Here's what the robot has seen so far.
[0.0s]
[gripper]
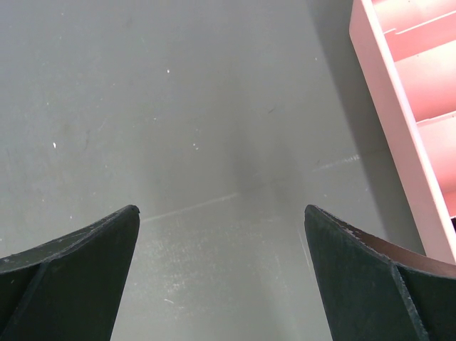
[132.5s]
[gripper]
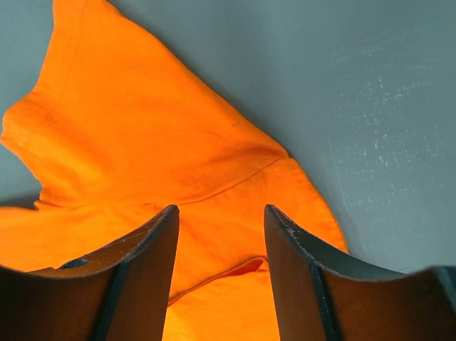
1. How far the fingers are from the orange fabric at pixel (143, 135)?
about 0.091m
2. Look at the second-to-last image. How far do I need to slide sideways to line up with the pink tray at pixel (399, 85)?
right: 0.105m
